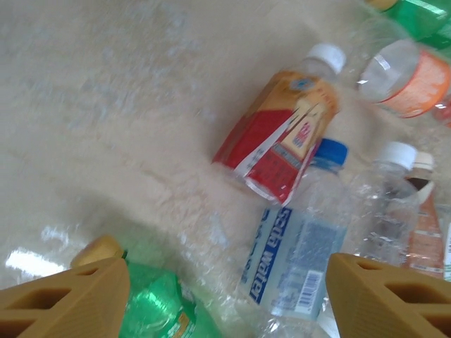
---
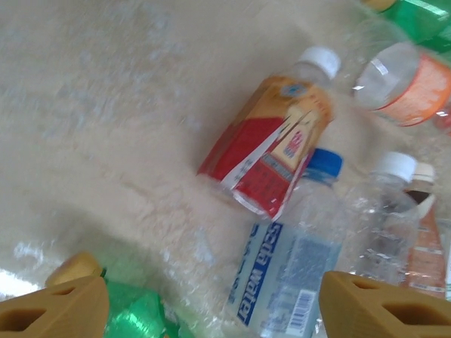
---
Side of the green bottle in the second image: right.
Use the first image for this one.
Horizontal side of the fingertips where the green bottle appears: right
